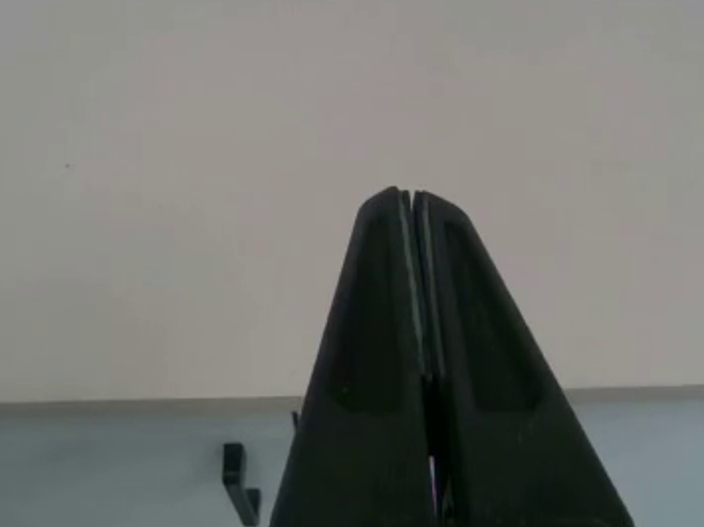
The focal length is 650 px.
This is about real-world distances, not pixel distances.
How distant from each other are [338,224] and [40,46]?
0.288 metres

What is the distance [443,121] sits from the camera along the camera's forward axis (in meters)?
0.428

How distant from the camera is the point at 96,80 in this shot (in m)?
0.457

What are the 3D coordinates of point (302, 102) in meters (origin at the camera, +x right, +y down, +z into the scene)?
(-0.035, -0.112, 0.441)

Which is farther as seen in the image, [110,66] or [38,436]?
[110,66]

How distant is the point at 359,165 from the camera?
40.5 centimetres

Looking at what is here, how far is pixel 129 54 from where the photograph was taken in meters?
0.474

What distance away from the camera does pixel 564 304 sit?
34.4 cm

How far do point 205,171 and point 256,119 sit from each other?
5.5 centimetres

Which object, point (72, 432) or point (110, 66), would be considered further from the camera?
point (110, 66)

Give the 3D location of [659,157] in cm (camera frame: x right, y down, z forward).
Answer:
(19.7, -6.9, 40.8)

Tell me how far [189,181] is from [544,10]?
314 millimetres

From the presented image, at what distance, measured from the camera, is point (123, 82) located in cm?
45.5

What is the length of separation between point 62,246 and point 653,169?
362mm

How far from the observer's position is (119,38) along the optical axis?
0.485 metres

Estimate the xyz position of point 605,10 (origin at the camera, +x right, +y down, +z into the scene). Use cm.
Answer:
(20.4, -20.4, 50.5)

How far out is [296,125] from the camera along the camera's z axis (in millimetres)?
427

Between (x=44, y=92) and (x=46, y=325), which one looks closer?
(x=46, y=325)

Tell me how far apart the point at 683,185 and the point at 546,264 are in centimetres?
11.4

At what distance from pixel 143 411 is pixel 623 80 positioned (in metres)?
0.384

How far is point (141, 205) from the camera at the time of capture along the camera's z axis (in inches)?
15.29
